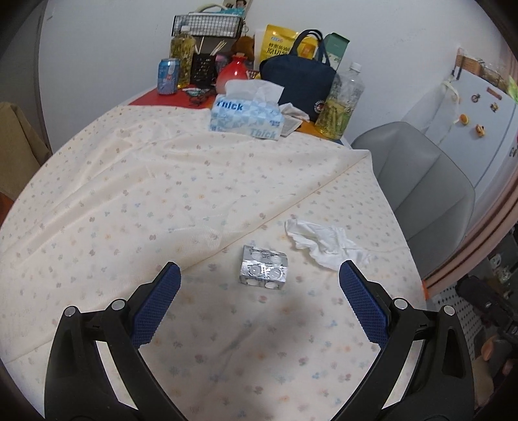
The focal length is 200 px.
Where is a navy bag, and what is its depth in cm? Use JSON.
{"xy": [299, 81], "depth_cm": 47.0}
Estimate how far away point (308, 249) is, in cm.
22.5
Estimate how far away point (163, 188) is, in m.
0.230
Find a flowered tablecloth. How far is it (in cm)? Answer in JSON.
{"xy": [129, 194], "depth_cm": 20.9}
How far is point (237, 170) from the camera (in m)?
0.291
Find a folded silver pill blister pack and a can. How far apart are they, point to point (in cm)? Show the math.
Folded silver pill blister pack: pixel (264, 271), depth: about 16.7 cm
Can: pixel (168, 76), depth: about 43.6 cm
Difference across the image: about 50.3 cm
Depth difference = 43.6 - 16.7 = 26.9 cm
Total distance = sqrt(difference across the image^2 + depth difference^2) = sqrt(50.3^2 + 26.9^2) = 57.0 cm
